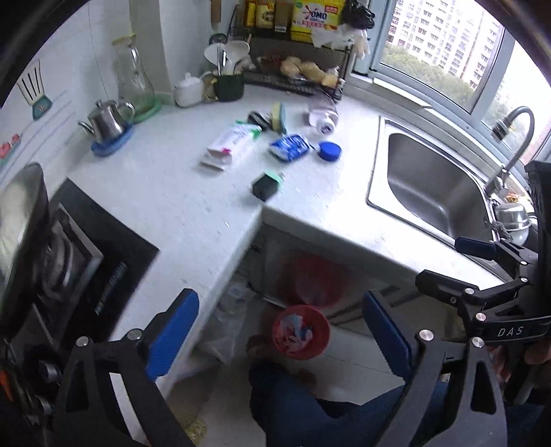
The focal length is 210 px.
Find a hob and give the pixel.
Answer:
(86, 268)

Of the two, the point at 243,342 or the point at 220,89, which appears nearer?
the point at 220,89

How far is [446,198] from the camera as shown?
0.571m

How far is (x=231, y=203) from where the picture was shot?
324mm

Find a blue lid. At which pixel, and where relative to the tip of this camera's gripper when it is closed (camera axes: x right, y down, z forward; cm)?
(330, 150), offset (10.3, -18.9, 24.8)

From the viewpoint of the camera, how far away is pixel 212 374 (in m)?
0.774

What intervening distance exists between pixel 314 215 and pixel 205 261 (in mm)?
174

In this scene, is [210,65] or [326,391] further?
[326,391]

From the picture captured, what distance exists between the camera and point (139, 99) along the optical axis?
39.2 centimetres

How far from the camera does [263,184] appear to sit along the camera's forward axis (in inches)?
12.18

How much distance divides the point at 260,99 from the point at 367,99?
1.194ft

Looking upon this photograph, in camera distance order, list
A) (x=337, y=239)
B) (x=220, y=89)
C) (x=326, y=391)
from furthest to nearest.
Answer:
(x=326, y=391), (x=220, y=89), (x=337, y=239)

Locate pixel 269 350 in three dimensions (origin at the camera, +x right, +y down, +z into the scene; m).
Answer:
(-0.035, 0.555, 0.865)

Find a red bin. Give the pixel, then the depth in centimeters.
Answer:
(300, 332), 82.8 centimeters

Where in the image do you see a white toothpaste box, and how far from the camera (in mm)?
[231,143], 363 mm

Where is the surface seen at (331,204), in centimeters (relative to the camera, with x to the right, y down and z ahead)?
(8.9, -4.2, 33.5)

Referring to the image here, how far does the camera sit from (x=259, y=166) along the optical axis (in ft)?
1.211

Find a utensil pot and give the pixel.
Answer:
(227,86)

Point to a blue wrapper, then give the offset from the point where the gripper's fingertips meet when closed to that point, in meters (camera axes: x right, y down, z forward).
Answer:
(290, 147), offset (0.026, -0.188, 0.237)

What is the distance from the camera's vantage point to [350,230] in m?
0.312

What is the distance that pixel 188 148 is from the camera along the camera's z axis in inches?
15.37

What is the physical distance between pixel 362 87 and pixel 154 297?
0.786 meters

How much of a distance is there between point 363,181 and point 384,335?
34.3cm
